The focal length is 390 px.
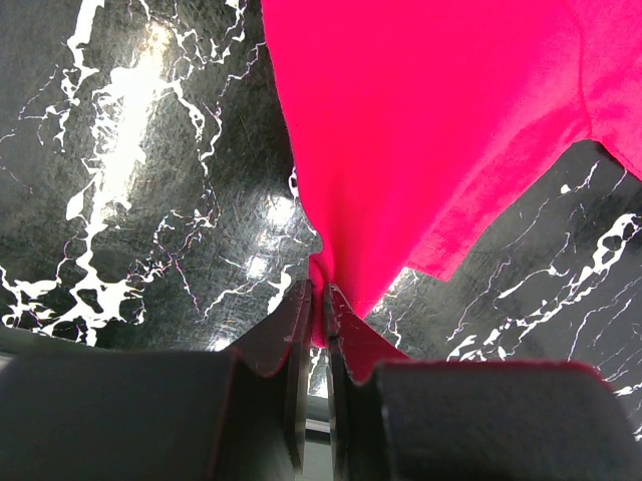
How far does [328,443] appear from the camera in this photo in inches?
11.70

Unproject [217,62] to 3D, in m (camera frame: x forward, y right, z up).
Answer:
(0.172, -0.047, 0.080)

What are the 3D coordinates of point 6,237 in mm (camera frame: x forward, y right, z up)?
(190, -155, 3)

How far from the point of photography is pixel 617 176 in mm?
234

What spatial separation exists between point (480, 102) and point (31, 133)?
0.671ft

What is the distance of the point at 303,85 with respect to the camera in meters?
0.163

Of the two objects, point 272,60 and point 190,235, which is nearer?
point 272,60

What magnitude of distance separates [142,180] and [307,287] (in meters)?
0.103

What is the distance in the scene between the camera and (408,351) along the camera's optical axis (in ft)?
0.278

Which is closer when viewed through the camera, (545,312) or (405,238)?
(405,238)

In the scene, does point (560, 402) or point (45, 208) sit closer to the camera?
point (560, 402)

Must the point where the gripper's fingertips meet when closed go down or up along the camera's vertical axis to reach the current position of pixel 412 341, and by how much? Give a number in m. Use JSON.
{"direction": "down", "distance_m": 0.047}

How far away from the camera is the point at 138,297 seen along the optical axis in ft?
0.709

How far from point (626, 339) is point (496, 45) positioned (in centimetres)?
26.0

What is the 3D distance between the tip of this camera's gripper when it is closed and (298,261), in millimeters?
75

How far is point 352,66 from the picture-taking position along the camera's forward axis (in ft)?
0.540

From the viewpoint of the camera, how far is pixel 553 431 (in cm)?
3.1

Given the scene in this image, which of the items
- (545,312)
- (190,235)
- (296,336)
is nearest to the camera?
(296,336)

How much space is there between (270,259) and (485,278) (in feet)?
0.453

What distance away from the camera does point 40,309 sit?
210 mm

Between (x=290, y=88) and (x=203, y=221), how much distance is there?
0.082 metres

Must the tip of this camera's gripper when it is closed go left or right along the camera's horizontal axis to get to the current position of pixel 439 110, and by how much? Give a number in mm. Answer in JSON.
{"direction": "right", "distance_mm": 56}

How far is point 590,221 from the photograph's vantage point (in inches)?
9.65

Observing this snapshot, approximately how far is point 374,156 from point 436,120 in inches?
1.38

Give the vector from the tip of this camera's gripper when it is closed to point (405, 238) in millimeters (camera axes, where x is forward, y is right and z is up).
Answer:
(39, 42, 22)

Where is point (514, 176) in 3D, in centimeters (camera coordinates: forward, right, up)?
(21.3, 10.5, 3.7)

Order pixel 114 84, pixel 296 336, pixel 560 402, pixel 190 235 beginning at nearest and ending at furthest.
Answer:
pixel 560 402
pixel 296 336
pixel 114 84
pixel 190 235
